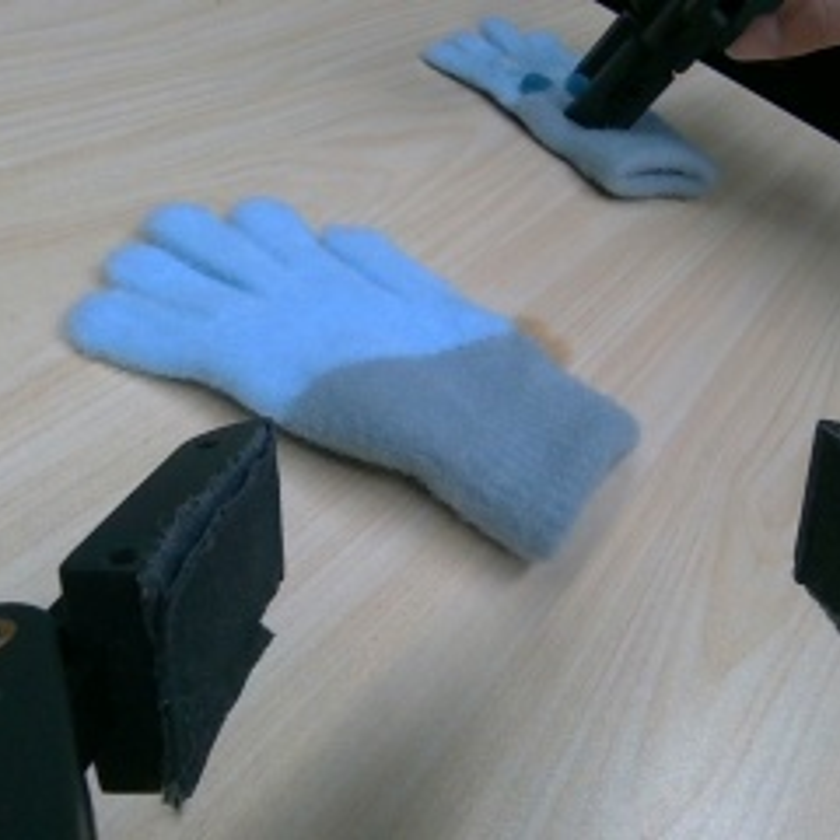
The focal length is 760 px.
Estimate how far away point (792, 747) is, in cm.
15.5
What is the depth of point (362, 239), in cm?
21.5
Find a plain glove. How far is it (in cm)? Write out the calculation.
Location: (348, 372)
Edges: (127, 246), (613, 471)
Apparent size = sqrt((613 - 127)^2 + (471 - 246)^2) = 536 px
Real size ≈ 13.0 cm
Distance from the camera = focal length * real size / apparent size = 760 * 13.0 / 536 = 18.4 cm
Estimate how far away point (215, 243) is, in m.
0.20
